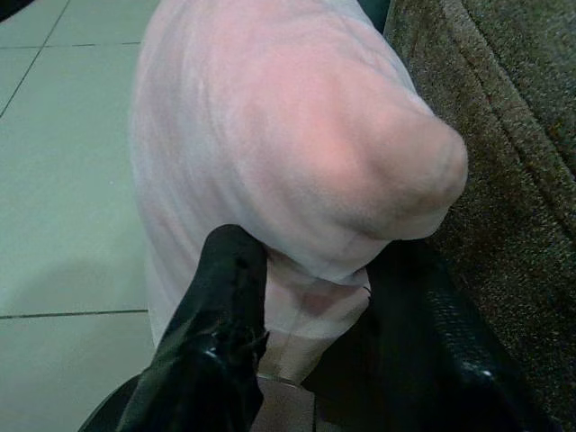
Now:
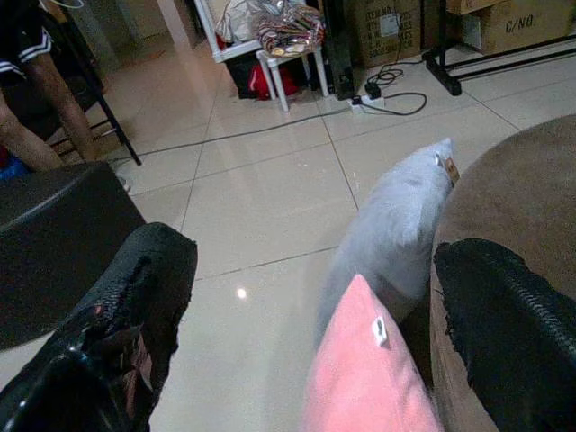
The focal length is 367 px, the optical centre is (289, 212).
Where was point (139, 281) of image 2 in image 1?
on the gripper
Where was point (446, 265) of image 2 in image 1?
on the gripper
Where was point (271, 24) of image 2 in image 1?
out of view
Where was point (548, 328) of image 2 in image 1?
on the gripper
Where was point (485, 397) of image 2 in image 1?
on the gripper
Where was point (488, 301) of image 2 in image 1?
on the gripper
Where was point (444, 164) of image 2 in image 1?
out of view
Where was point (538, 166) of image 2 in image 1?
out of view
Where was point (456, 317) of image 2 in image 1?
on the gripper
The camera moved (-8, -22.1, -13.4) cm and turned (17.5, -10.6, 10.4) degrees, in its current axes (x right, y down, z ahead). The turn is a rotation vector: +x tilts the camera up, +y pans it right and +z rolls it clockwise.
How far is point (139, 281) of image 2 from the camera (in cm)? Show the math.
Same point in image 1: it moves with the camera, so can't triangulate
Estimated depth ~ 7.0 cm
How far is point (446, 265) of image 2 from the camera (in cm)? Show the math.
Same point in image 1: it moves with the camera, so can't triangulate
Estimated depth ~ 9.6 cm
